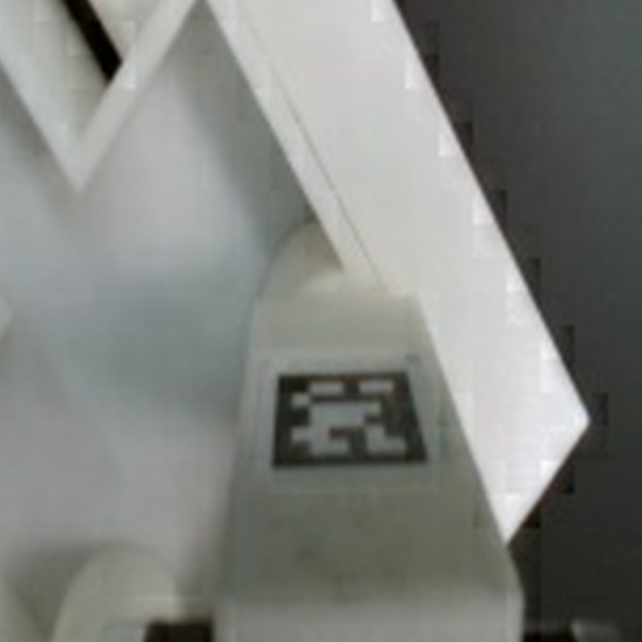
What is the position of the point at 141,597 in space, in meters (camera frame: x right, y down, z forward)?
(-0.043, 0.037, 0.159)

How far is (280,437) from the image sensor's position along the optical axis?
0.083 metres

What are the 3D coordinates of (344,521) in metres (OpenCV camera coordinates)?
(0.003, 0.012, 0.073)

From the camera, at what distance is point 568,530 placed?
0.174 meters

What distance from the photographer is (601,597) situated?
178 mm

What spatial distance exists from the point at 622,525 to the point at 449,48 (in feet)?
0.277

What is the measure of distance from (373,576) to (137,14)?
86 mm

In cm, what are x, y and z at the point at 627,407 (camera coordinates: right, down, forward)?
(7.6, 1.2, 16.8)

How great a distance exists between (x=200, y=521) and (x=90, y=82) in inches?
2.54

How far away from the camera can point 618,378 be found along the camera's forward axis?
0.547 feet

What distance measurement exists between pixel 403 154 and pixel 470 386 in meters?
0.030

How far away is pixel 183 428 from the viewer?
0.526 ft

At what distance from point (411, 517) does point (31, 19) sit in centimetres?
9.7

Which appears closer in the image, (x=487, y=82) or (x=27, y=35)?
(x=27, y=35)

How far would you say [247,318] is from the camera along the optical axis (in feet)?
0.514

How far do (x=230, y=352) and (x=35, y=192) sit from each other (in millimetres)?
48

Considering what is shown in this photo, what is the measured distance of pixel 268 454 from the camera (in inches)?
3.17

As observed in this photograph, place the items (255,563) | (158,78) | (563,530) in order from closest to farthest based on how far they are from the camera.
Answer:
(255,563)
(158,78)
(563,530)

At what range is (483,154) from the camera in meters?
0.155

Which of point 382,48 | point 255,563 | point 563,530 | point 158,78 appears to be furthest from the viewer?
point 563,530

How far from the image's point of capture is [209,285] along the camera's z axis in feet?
0.507

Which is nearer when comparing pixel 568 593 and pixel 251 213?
pixel 251 213
